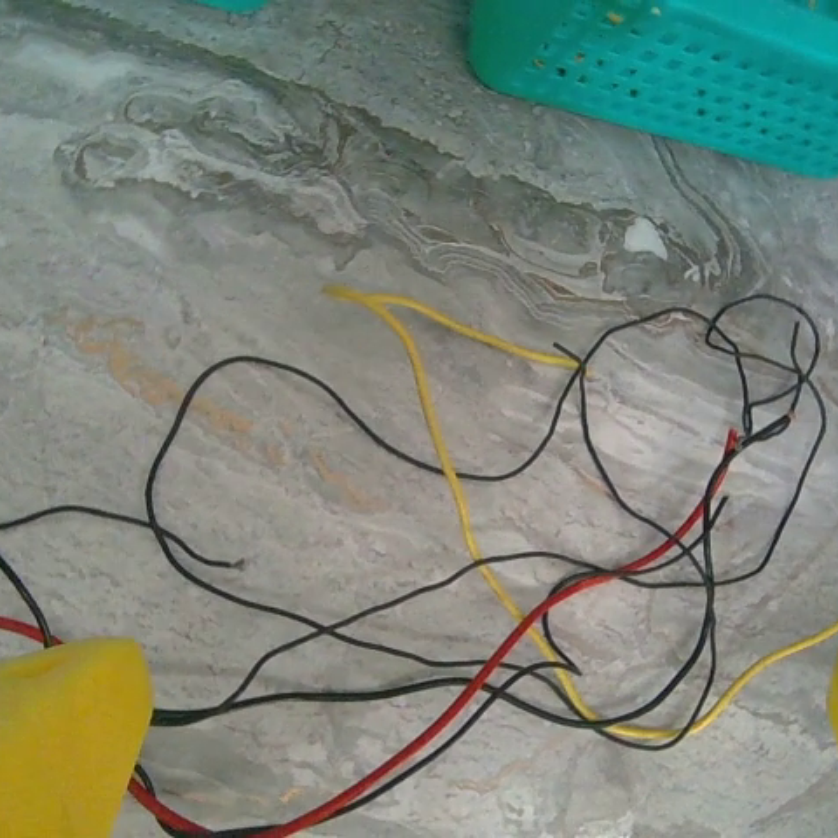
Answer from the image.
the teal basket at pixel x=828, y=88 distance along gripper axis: 20.3 centimetres
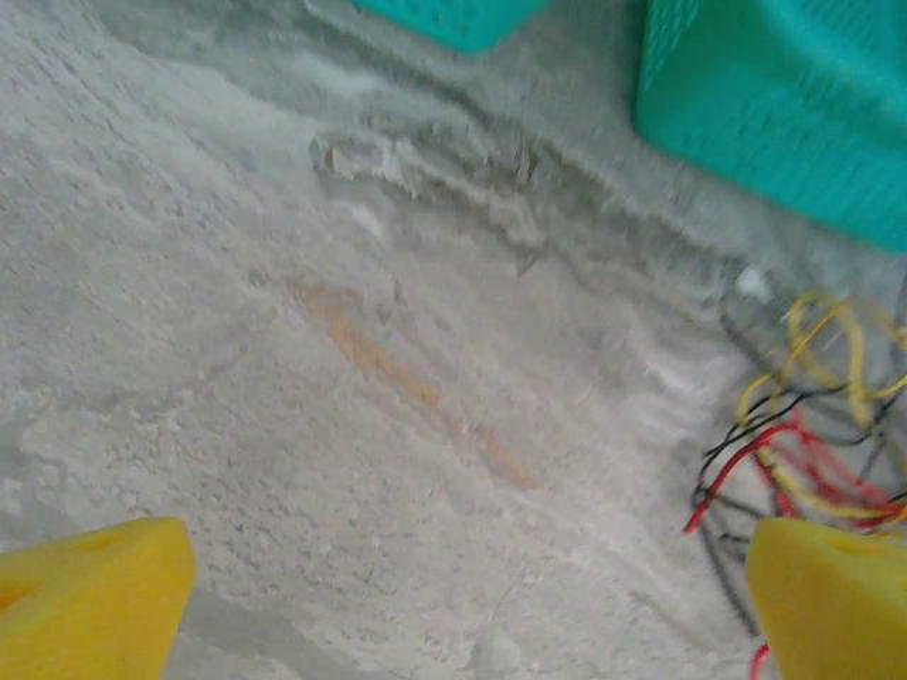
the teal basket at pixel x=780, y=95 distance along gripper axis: 15.6 centimetres
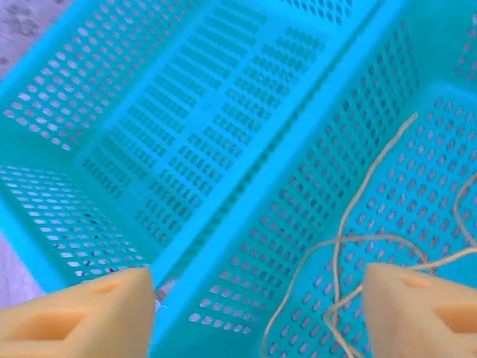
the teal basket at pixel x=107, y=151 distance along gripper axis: 30.8 centimetres
